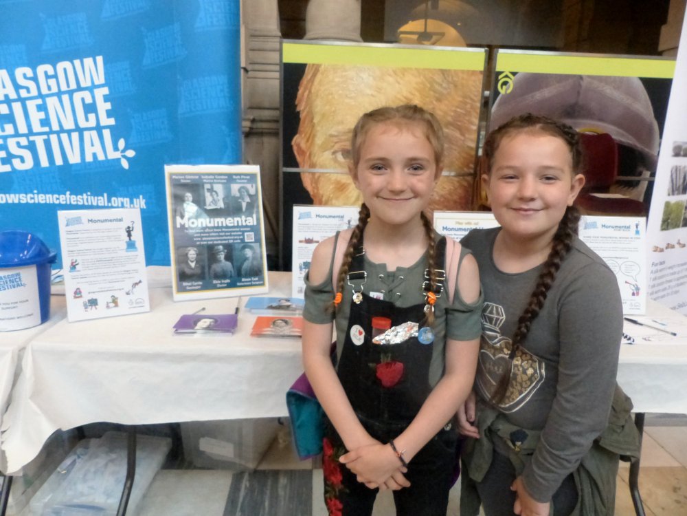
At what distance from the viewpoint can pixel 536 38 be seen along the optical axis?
5.44 metres

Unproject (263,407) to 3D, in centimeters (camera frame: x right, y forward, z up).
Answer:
(-23, 126, -42)

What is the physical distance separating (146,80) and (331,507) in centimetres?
159

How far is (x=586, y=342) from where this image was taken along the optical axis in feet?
2.67

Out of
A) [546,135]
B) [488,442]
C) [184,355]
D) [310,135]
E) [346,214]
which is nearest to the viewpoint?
[546,135]

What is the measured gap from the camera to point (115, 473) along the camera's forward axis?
168cm

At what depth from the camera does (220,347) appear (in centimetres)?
120

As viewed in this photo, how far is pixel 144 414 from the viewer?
1.25m

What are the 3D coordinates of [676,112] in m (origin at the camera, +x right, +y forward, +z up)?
(1.65, 2.22, 0.72)

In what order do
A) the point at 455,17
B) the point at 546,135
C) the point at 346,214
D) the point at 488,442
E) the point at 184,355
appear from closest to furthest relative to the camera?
1. the point at 546,135
2. the point at 488,442
3. the point at 184,355
4. the point at 346,214
5. the point at 455,17

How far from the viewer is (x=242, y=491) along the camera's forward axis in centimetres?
181

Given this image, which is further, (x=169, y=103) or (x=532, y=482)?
(x=169, y=103)

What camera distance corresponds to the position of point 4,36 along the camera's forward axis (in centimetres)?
159

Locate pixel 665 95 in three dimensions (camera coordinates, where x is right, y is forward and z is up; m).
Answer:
(1.65, 2.29, 0.83)

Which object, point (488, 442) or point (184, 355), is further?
point (184, 355)

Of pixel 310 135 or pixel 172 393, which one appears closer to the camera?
pixel 172 393

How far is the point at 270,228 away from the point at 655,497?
2.44 meters

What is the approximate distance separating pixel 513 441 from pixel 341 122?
174 cm

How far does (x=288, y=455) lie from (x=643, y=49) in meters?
6.00

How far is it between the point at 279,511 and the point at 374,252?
129 centimetres

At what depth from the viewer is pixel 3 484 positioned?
1409mm

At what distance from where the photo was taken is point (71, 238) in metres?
1.26

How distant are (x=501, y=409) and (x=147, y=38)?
1.73 meters
